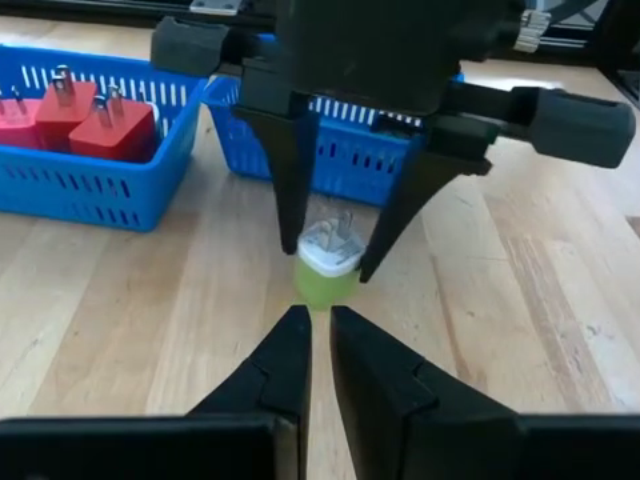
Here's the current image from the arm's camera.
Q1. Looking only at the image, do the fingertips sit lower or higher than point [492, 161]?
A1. Lower.

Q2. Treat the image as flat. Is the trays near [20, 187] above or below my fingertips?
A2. Above.

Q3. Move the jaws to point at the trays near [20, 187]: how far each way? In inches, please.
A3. Left 6 inches, up 0 inches.

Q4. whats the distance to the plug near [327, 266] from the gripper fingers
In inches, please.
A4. 4 inches.

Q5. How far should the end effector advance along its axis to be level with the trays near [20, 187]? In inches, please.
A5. 5 inches.

